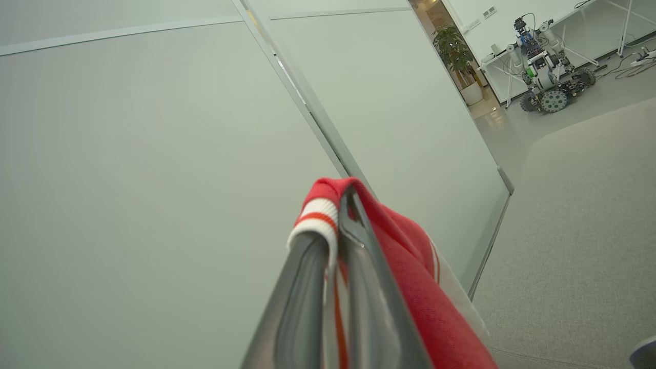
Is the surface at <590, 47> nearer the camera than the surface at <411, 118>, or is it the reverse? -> The nearer one is the surface at <411, 118>.
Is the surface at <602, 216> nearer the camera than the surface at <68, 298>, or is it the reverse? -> The nearer one is the surface at <68, 298>.
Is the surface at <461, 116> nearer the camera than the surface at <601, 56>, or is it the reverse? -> The nearer one is the surface at <461, 116>.
